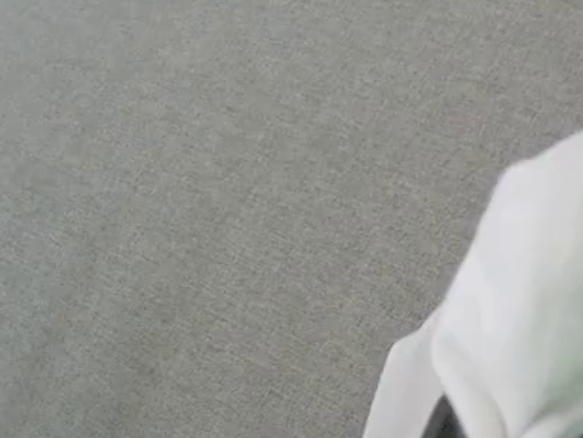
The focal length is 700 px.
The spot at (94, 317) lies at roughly 32.0 cm from the camera.
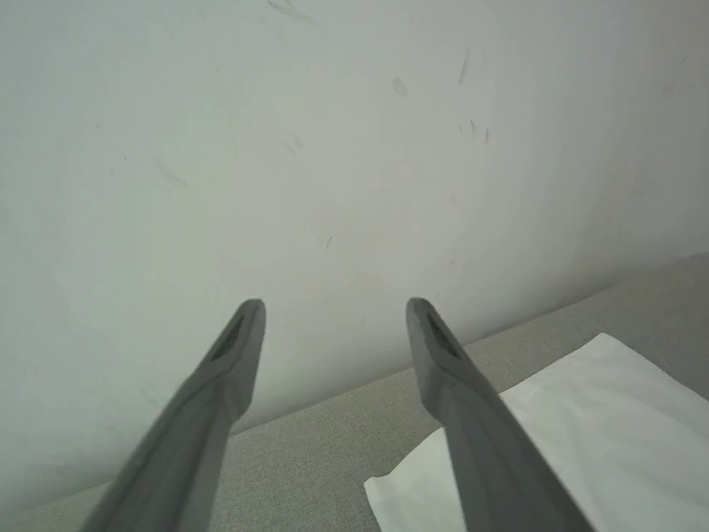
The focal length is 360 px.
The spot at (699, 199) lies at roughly 51.8 cm from the camera.
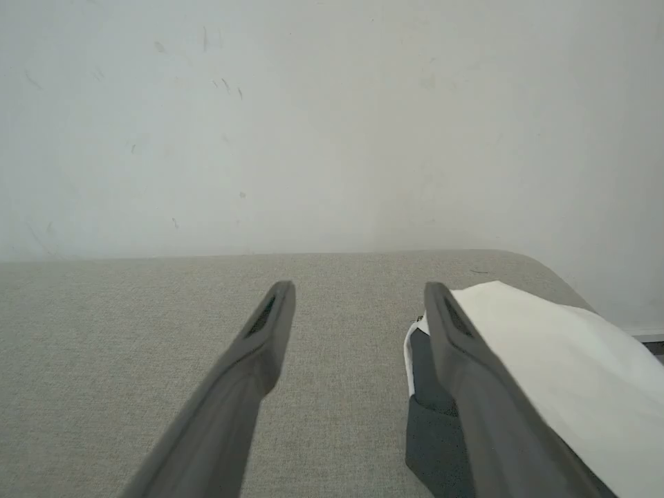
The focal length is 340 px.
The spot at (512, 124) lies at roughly 47.2 cm from the camera.
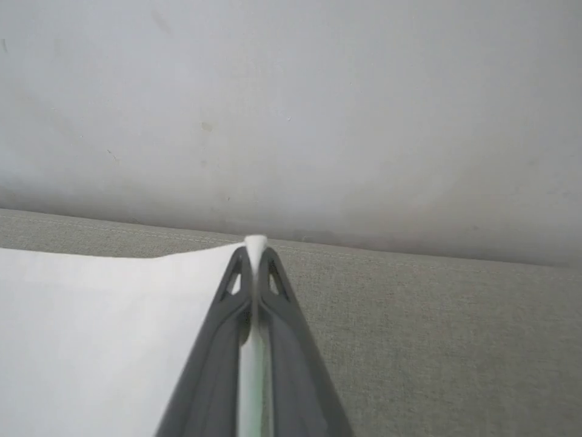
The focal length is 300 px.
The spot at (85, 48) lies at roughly 18.7 cm from the camera.
